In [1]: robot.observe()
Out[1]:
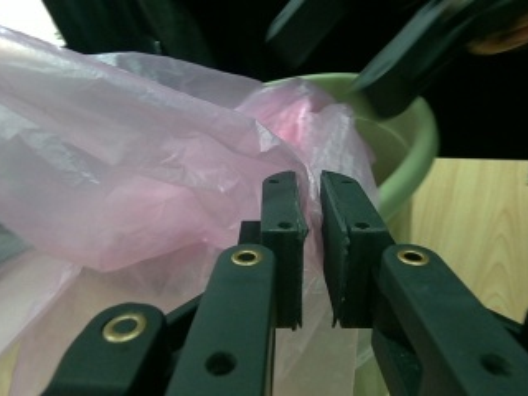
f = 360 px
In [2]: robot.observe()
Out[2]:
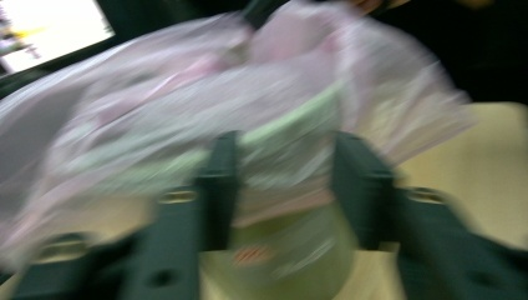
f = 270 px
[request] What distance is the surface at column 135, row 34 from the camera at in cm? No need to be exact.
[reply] roughly 212 cm
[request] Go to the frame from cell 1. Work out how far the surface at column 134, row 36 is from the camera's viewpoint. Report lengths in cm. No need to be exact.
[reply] roughly 215 cm
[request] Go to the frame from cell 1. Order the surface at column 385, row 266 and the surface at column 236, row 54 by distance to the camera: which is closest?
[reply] the surface at column 385, row 266
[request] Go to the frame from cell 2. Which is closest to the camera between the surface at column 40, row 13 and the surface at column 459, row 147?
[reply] the surface at column 459, row 147
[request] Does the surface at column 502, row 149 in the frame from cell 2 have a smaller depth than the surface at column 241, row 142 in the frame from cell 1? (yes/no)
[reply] no
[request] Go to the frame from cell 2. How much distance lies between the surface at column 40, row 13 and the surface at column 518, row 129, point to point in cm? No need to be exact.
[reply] roughly 211 cm
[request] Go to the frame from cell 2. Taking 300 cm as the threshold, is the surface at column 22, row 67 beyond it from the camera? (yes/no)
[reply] no
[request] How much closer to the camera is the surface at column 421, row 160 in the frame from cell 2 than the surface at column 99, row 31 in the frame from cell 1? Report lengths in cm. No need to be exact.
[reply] 177 cm
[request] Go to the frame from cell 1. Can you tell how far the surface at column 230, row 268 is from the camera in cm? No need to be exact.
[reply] roughly 7 cm
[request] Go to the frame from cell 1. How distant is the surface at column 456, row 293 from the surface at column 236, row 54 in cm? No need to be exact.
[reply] roughly 149 cm
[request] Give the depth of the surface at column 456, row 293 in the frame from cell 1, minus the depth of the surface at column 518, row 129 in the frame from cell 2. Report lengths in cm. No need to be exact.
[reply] -28 cm
